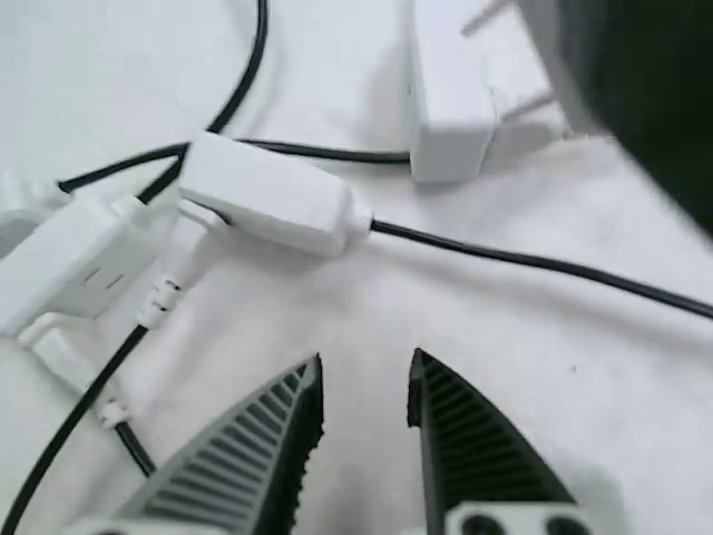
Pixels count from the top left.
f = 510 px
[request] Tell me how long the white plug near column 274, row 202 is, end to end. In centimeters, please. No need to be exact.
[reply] About 5 centimeters.
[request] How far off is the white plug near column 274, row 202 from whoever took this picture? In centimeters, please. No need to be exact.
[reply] About 13 centimeters.
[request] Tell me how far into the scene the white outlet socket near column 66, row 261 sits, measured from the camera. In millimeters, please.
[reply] About 141 millimeters.
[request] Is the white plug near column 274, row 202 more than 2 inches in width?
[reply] Nope.
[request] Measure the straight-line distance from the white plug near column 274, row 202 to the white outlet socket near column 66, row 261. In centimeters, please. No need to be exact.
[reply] About 6 centimeters.
